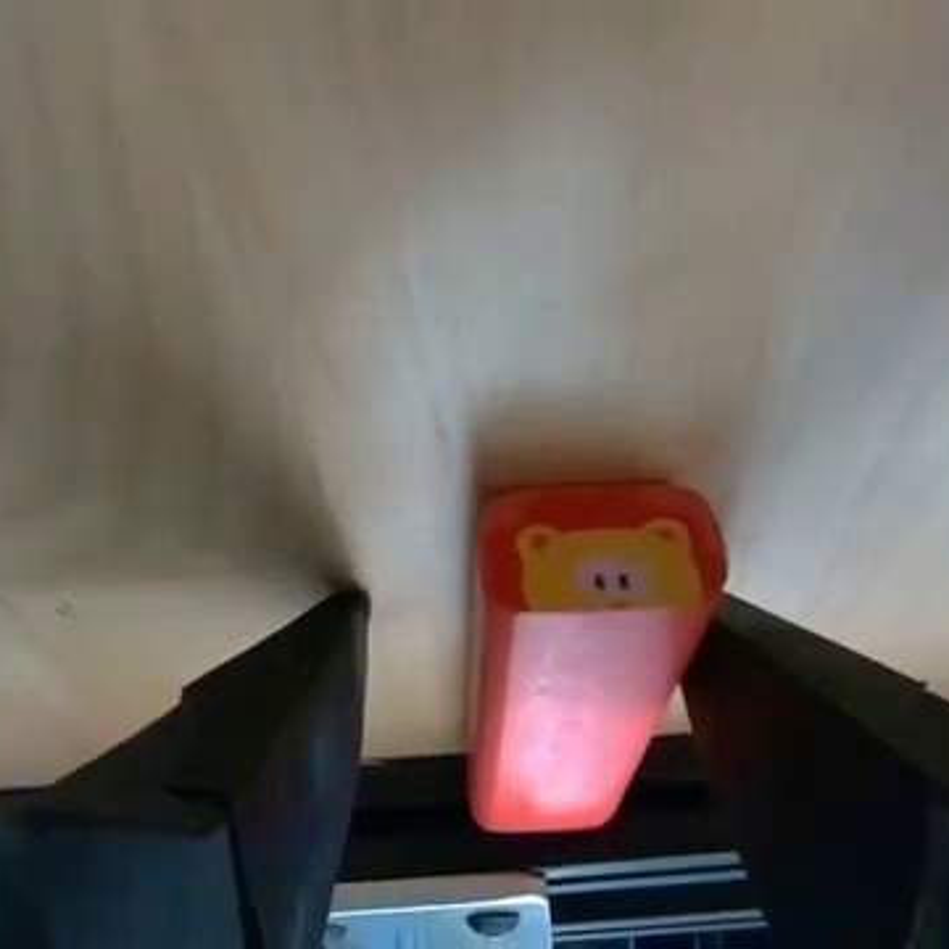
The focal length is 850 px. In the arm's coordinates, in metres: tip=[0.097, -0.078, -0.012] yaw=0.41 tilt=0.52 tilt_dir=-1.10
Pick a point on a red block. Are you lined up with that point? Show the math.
Red block: at (581, 647)
Going straight down, the gripper lands at: (523, 622)
Gap right in the image ≈ 0.003 m
Gap up in the image ≈ 0.019 m (as if seen from straight overhead; perspective puts the point's pixel below the landing spot)
Image right, in the arm's axes = (cos(yaw), sin(yaw)) = (cos(0.41), sin(0.41)) = (0.917, 0.399)
Image up, in the arm's axes = (-sin(yaw), cos(yaw)) = (-0.399, 0.917)
Move = gap right * image right + gap up * image up = 0.003 * (0.917, 0.399) + 0.019 * (-0.399, 0.917) = (-0.005, 0.019) m
Target = tip + move = (0.097, -0.078) + (-0.005, 0.019) = (0.092, -0.059) m
Length of the move = sqrt((-0.005)^2 + 0.019^2) = 0.01965 m
Lined up (within 0.02 m)? 0.01965 < 0.02, so yes
